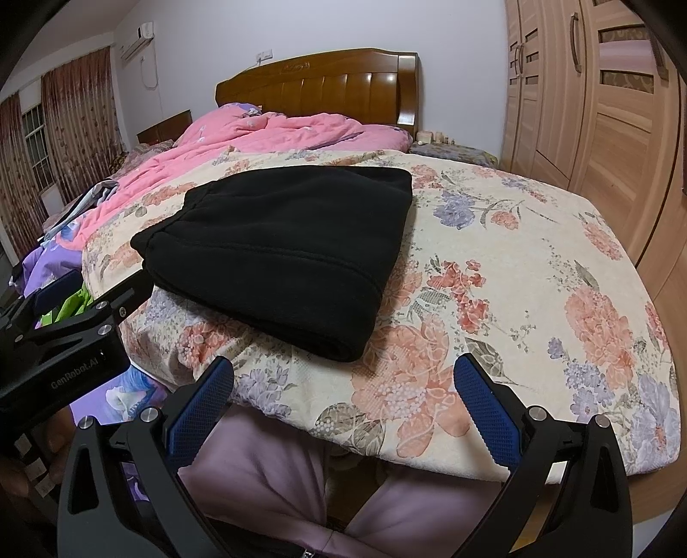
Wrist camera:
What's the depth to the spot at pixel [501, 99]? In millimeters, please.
1211
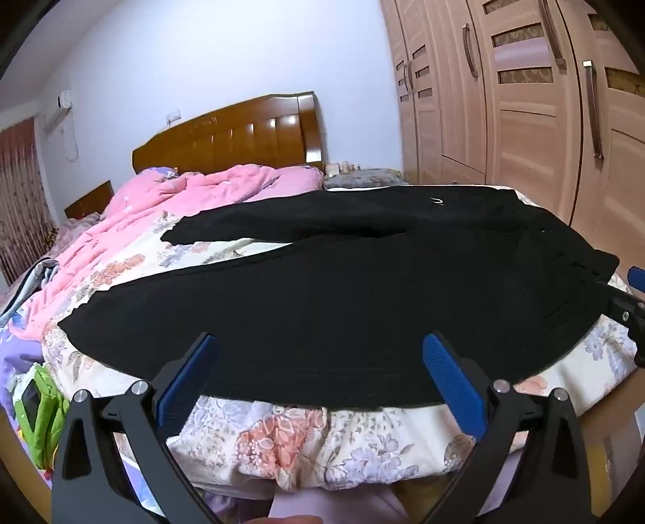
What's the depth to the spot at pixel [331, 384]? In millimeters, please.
189
